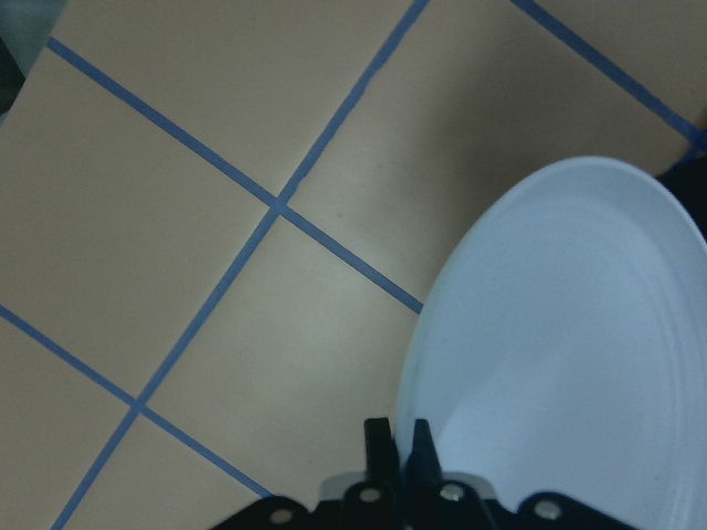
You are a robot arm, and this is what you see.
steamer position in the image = no steamer in view
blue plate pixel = x=576, y=363
